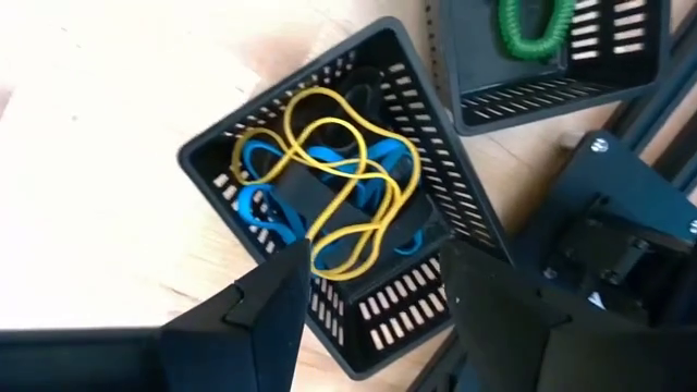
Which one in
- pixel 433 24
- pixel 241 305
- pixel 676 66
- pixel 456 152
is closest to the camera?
pixel 241 305

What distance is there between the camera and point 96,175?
0.196 metres

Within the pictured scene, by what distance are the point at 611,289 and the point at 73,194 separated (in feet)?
0.975

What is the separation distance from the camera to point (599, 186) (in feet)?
0.727

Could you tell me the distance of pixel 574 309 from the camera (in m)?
0.063

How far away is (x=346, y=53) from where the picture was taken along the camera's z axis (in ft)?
0.499

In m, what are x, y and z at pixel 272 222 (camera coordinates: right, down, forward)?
(-0.038, 0.014, 0.180)

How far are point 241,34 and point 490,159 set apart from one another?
17.0 cm

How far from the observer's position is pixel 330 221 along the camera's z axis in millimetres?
187

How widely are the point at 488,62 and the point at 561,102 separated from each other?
0.177 feet

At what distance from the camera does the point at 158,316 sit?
224 millimetres

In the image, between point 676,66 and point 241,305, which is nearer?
point 241,305

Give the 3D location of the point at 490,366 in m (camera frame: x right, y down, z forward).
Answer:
(0.032, 0.038, 0.078)

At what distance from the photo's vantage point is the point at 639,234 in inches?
7.04

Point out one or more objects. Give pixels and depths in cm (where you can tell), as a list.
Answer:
- green coil (535, 25): 20.9 cm
- black mesh tray (419, 114)

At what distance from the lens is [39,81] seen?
0.591 feet

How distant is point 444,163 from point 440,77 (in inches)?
1.76

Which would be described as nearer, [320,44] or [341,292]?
[320,44]
